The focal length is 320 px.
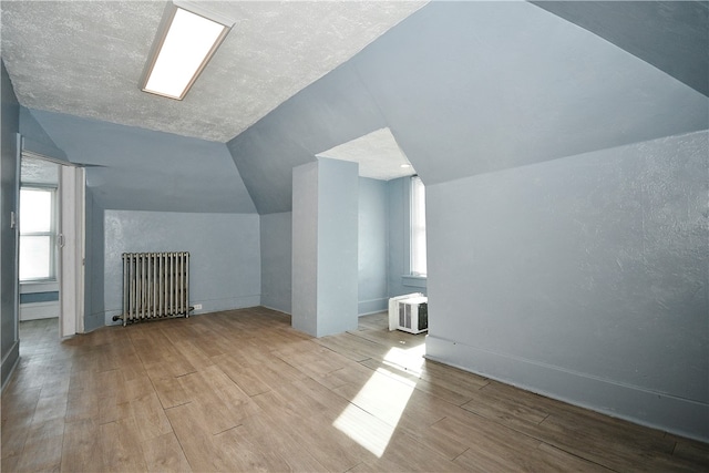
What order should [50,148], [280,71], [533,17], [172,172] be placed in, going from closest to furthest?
[533,17] → [280,71] → [50,148] → [172,172]

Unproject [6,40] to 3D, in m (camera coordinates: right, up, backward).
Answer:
(-2.57, 1.45, -2.36)

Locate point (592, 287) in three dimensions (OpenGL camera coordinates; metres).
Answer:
(1.65, -0.35, -2.22)

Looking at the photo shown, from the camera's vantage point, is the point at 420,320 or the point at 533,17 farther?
the point at 420,320

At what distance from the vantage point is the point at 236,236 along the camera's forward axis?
5.90 metres

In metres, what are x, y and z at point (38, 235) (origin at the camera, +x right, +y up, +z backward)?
(-5.62, 0.02, -5.69)

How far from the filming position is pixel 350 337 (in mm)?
4012

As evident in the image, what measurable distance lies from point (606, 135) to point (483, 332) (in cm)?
174

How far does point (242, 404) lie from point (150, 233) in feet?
13.0

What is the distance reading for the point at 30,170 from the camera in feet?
16.5

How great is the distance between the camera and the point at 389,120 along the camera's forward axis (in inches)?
112

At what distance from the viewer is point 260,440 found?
1.89m

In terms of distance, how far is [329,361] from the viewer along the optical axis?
318 centimetres

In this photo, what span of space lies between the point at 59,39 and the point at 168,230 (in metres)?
3.35

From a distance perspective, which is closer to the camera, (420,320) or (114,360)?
(114,360)

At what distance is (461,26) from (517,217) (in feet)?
4.83

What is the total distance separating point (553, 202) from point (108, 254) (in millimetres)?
5735

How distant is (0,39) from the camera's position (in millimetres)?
2348

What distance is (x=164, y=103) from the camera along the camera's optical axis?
351 centimetres

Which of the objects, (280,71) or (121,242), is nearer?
(280,71)

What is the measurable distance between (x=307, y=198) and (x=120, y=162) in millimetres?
2628

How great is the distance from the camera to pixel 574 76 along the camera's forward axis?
6.22 ft

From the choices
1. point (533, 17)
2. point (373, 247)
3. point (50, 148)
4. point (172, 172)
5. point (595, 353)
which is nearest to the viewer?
point (533, 17)
